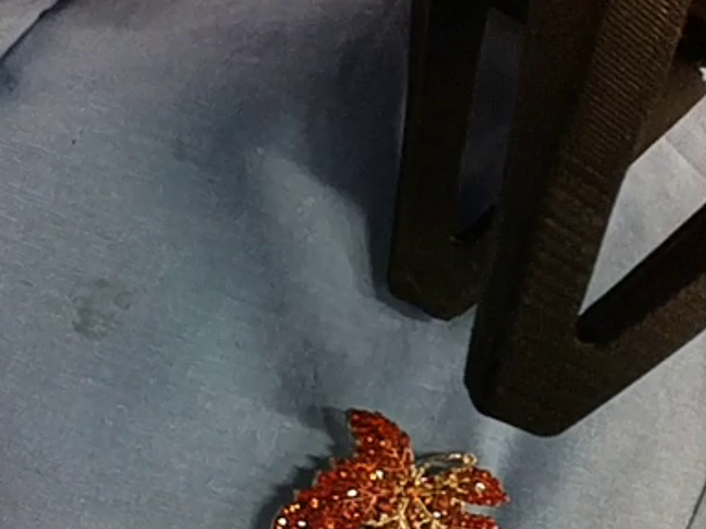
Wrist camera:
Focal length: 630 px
What distance separates the spot at x=124, y=376 from the camera in mm?
approximately 96 millimeters

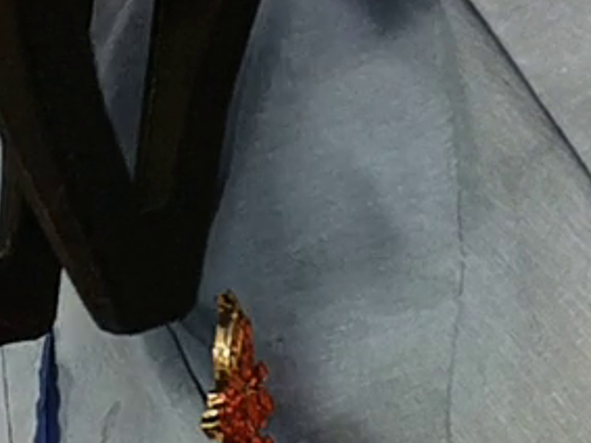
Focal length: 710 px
What distance separates the spot at x=464, y=207 from the camera in mm?
approximately 110 millimeters

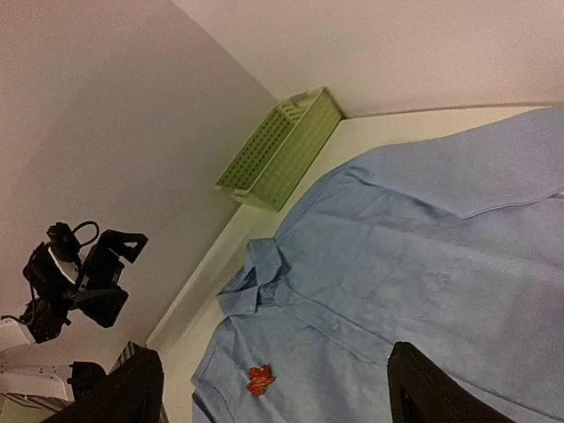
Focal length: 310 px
What distance separates the spot at x=245, y=255 from the camera in mm?
approximately 601 millimeters

